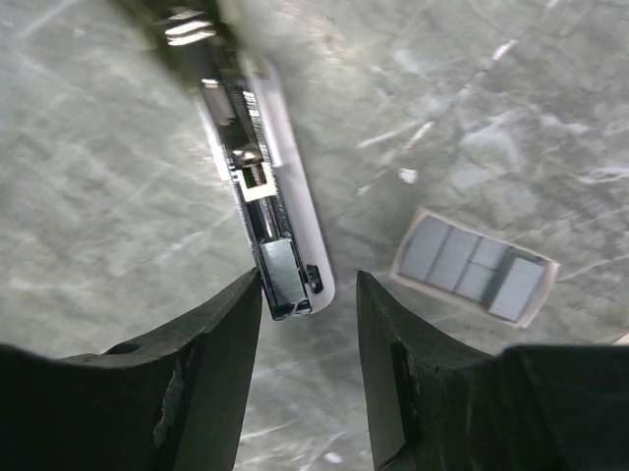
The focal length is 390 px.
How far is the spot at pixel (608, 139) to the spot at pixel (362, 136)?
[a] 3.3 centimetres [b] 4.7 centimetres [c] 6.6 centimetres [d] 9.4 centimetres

d

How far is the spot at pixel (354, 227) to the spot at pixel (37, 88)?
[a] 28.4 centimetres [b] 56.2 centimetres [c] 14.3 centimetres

c

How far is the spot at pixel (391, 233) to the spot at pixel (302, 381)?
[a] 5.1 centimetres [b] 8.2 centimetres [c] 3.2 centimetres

b

